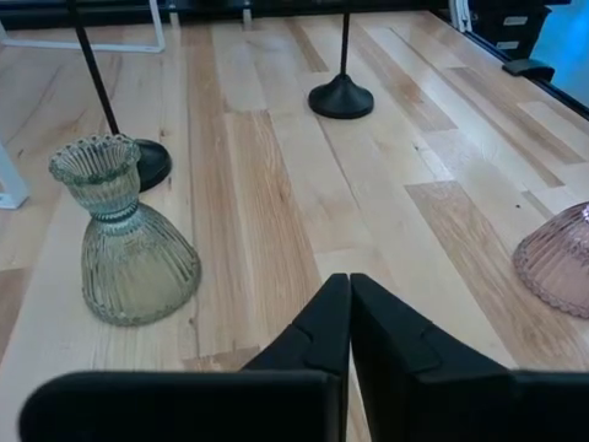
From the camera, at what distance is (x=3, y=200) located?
0.302 meters

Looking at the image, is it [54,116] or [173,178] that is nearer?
[173,178]

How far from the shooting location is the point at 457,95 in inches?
17.02

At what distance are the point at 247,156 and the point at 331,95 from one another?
4.61 inches

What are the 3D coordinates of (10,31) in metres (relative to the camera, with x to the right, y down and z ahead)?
(-0.396, -0.265, 0.572)

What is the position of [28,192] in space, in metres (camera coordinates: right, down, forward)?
(-0.199, -0.022, 0.306)

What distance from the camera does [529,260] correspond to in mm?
246

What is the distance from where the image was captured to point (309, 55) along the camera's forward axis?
51.0 centimetres

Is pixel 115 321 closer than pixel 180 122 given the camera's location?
Yes

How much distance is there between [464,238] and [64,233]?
0.913 ft

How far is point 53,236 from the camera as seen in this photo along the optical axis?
27.9cm

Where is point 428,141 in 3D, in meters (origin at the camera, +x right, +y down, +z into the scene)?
(0.125, -0.074, 0.363)

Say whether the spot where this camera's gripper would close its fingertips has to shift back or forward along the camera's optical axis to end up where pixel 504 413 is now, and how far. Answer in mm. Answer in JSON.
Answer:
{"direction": "back", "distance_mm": 73}

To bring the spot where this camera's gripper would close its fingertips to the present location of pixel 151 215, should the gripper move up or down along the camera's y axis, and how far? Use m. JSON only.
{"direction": "up", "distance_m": 0.023}

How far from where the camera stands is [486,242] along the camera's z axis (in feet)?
0.888

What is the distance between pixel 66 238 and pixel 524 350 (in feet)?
0.976

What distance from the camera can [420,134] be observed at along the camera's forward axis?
372 millimetres

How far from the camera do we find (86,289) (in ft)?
0.753

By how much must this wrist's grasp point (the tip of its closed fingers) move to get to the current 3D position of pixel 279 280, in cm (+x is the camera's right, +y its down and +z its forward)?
(-2.5, 1.7, 14.3)

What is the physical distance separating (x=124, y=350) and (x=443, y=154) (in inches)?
11.44

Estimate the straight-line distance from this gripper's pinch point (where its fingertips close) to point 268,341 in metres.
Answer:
0.125

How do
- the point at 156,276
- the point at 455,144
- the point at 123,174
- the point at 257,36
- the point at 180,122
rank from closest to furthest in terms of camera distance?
the point at 123,174 → the point at 156,276 → the point at 455,144 → the point at 180,122 → the point at 257,36

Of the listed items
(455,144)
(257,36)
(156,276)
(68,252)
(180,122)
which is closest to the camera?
(156,276)

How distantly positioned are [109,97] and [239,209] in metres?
0.236

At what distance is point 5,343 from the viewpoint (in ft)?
0.727

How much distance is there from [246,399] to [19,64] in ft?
1.955

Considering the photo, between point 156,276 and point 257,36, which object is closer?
point 156,276
